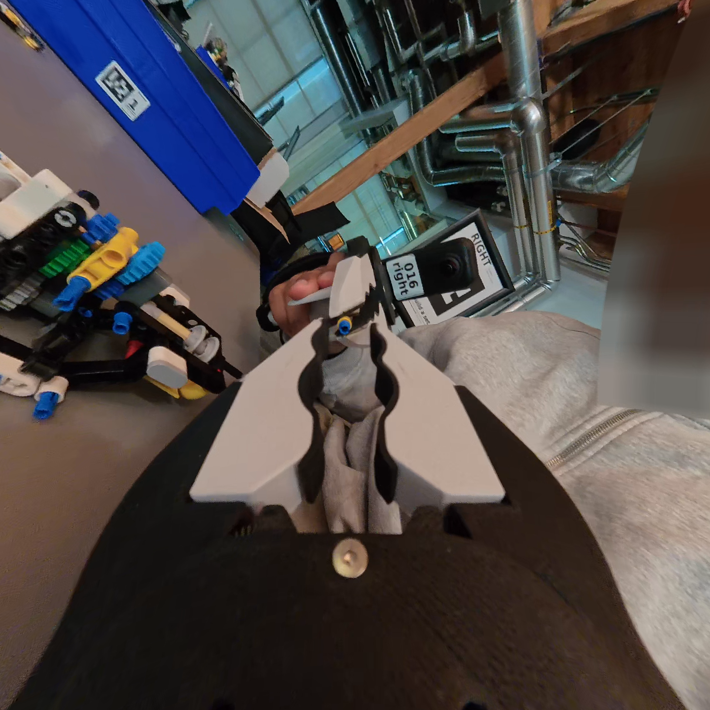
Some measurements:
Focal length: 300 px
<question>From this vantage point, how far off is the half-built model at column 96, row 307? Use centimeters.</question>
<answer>around 12.4 centimeters</answer>
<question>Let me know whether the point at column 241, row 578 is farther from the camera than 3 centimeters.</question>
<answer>yes</answer>
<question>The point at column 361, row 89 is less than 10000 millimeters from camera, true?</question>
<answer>yes</answer>
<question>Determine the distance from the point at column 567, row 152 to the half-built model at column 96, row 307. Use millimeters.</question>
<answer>around 3637 millimeters</answer>
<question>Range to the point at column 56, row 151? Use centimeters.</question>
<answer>around 20.7 centimeters</answer>
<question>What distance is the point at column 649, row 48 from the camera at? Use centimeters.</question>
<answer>around 207.2 centimeters</answer>
